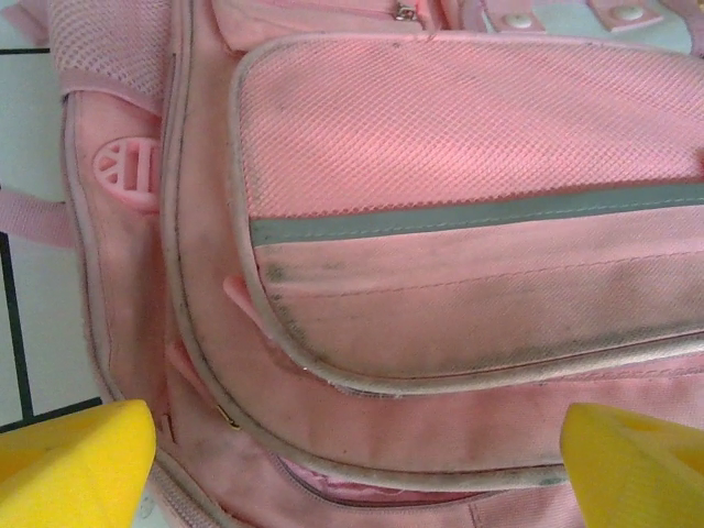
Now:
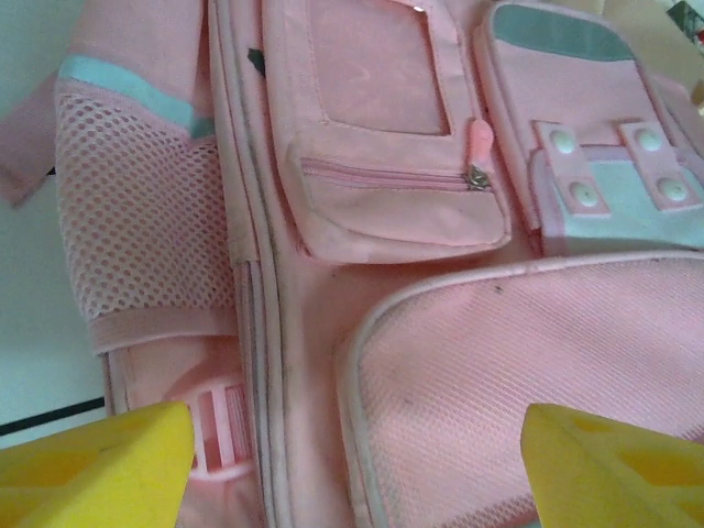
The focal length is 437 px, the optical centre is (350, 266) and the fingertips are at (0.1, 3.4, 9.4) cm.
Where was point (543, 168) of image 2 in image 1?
[476, 7]
